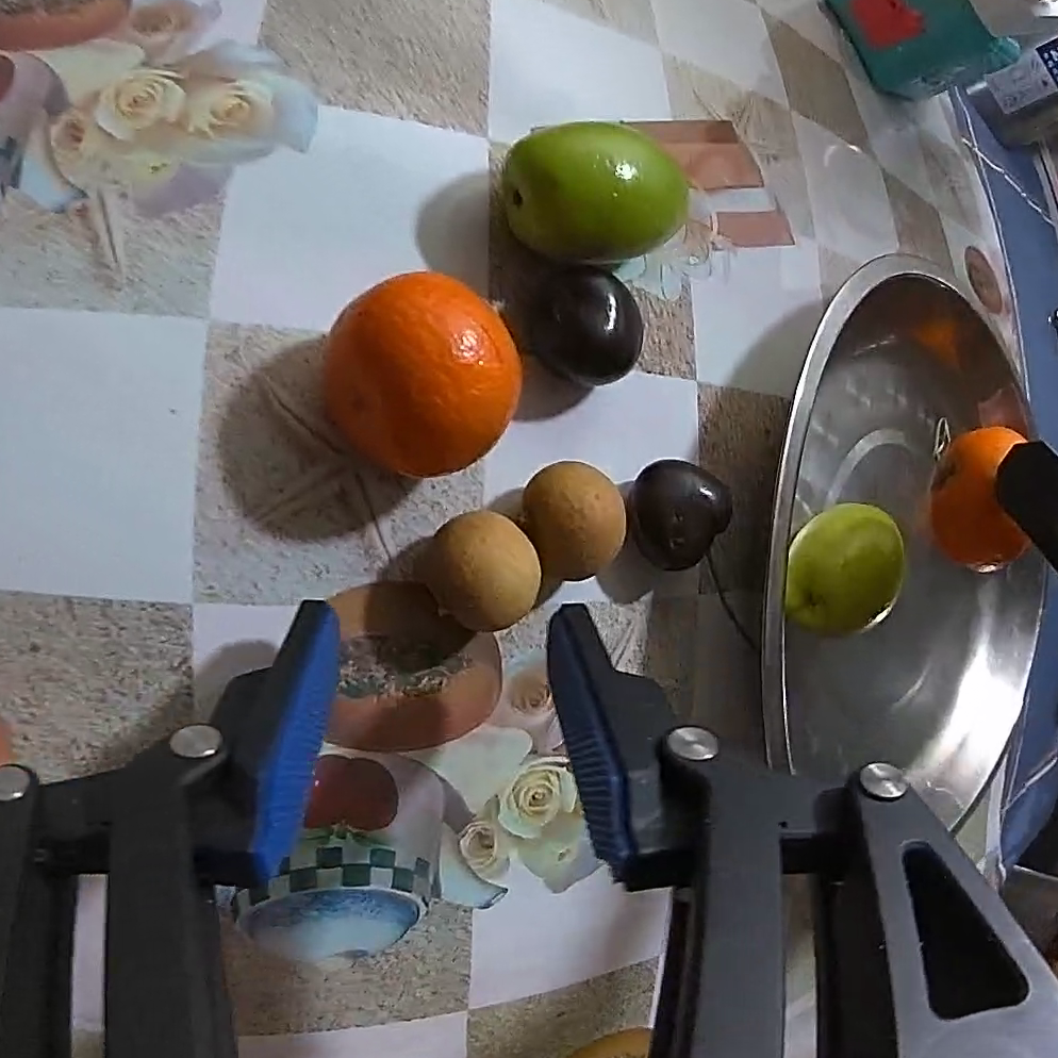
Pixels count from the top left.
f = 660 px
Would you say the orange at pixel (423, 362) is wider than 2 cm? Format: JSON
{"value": true}
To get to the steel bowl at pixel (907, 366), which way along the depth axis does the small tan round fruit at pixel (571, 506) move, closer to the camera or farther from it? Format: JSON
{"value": "farther"}
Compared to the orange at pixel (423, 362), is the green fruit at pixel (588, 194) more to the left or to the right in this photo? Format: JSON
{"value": "right"}
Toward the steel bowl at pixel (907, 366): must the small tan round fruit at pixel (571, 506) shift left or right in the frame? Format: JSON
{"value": "right"}
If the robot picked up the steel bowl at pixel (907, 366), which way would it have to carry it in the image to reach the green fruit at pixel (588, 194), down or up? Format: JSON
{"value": "up"}
